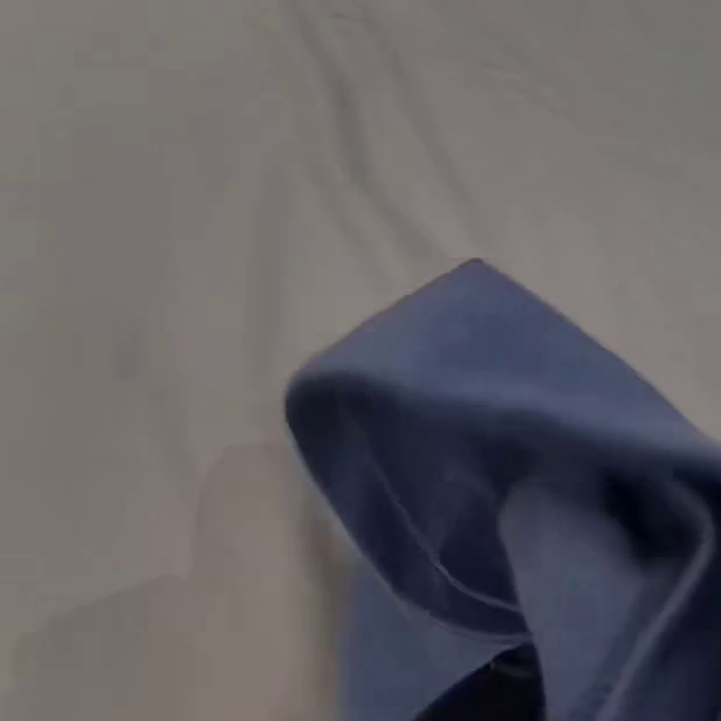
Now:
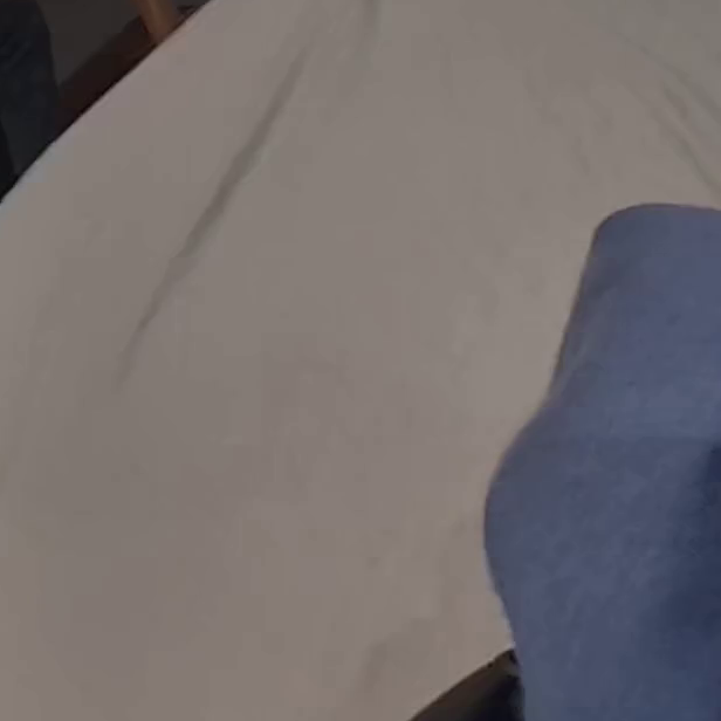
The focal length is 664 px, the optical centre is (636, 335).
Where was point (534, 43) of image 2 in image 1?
out of view
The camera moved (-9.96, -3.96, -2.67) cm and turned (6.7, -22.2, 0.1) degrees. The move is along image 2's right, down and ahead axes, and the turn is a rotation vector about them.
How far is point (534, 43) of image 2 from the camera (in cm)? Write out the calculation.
Same point in image 1: out of view, so can't triangulate
Depth by eye ≈ 48.6 cm
